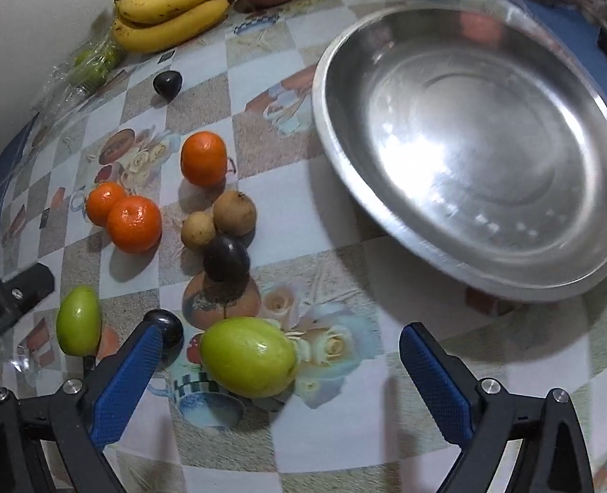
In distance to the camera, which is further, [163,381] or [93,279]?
[93,279]

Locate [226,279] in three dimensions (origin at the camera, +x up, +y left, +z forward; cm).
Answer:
(-1.8, 4.2, 15.7)

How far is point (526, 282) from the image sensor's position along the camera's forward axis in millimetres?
106

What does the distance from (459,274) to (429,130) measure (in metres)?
0.106

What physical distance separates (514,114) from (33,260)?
0.490 m

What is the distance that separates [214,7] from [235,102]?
0.566 feet

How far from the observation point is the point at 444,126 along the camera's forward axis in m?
0.168

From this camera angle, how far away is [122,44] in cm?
26.2

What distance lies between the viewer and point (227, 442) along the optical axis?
0.139m

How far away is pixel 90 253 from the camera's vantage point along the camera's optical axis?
20.6 centimetres

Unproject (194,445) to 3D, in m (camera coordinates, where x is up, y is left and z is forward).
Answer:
(-0.125, 0.065, 0.141)

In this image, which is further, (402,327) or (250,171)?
(250,171)

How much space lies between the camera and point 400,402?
129 millimetres

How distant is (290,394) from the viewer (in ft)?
0.468

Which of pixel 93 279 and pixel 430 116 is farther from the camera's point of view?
pixel 93 279

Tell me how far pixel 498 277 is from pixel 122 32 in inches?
18.13

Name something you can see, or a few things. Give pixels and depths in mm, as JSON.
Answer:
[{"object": "steel bowl", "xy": [375, 53], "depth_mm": 182}]

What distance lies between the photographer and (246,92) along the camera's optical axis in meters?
0.212
